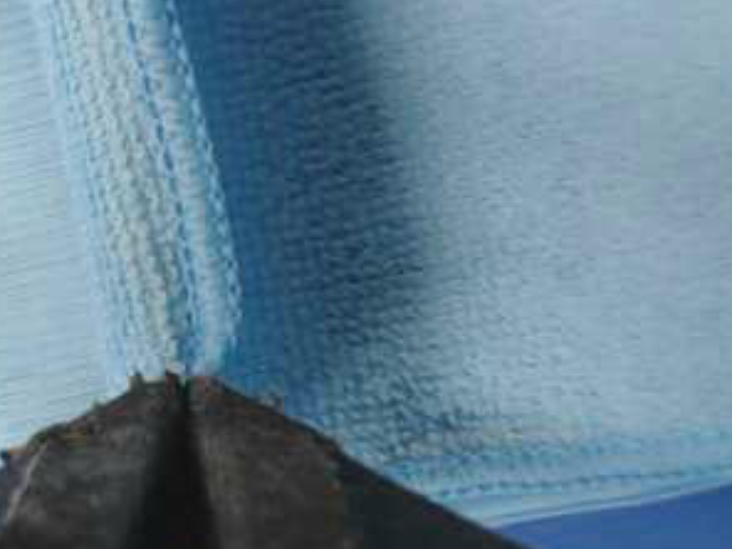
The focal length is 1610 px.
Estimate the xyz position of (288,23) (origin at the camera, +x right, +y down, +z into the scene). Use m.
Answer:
(-0.009, -0.030, 0.192)

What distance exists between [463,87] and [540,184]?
14 millimetres

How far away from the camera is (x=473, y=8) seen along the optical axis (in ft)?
0.631

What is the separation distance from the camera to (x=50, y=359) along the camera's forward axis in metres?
0.194

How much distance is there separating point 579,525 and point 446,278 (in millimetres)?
36

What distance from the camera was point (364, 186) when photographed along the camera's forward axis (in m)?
0.192

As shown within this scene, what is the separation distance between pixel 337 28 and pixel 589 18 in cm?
2.9

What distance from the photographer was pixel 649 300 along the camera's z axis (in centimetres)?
19.3

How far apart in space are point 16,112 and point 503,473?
73 mm

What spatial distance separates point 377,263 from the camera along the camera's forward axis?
0.630 ft

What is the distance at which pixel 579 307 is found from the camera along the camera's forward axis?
0.631 feet

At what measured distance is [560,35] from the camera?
19.3 centimetres

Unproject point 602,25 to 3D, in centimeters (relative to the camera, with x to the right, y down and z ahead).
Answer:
(2.7, -2.9, 19.3)

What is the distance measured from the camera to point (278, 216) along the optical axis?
0.631 feet

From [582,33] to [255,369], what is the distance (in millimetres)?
55

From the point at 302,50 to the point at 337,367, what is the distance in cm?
3.8

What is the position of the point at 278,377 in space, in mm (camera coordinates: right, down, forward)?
(-10, 12, 192)

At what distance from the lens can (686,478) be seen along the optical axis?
7.69 inches
